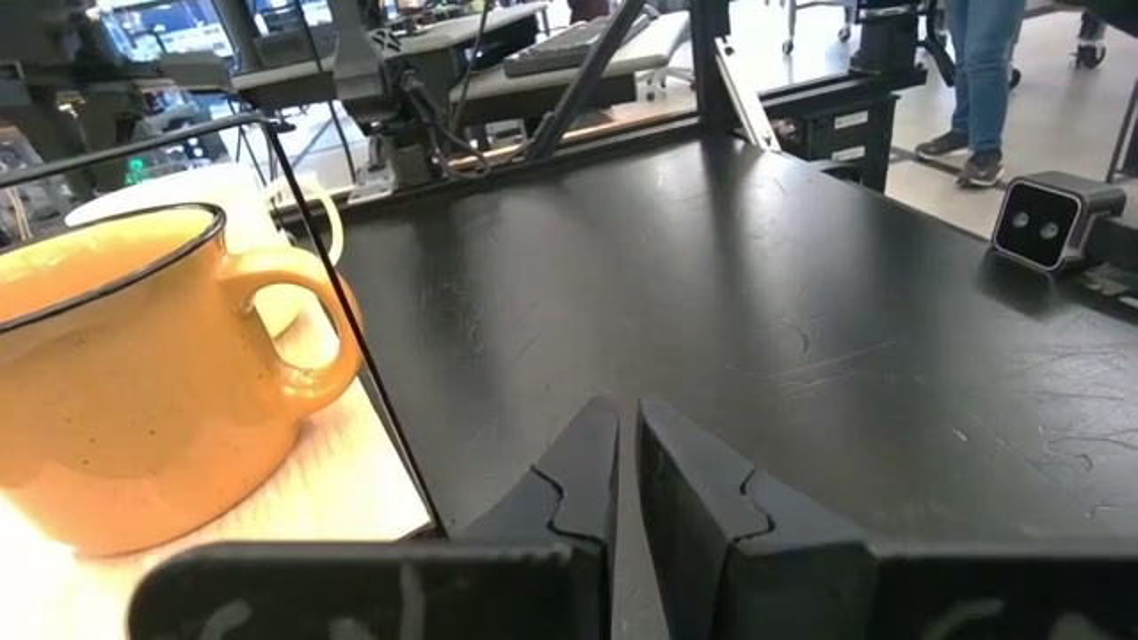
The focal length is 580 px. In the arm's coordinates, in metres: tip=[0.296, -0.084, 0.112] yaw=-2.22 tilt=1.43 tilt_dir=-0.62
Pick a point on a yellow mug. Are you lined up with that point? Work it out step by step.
Yellow mug: at (155, 400)
Where the gripper would land if lowered vertically: below the picture
Gap right in the picture ≈ -0.153 m
Gap up in the picture ≈ 0.066 m
Picture right, in the arm's axes = (cos(yaw), sin(yaw)) = (cos(-2.22), sin(-2.22)) = (-0.605, -0.797)
Picture up, in the arm's axes = (-sin(yaw), cos(yaw)) = (0.797, -0.605)
Move = gap right · picture right + gap up · picture up = -0.153 · (-0.605, -0.797) + 0.066 · (0.797, -0.605) = (0.145, 0.082) m
Goal = tip + move = (0.296, -0.084) + (0.145, 0.082) = (0.441, -0.002) m
Length of the move = √(0.145² + 0.082²) = 0.167 m
Lined up (within 0.02 m)? 0.167 ≥ 0.02, so no
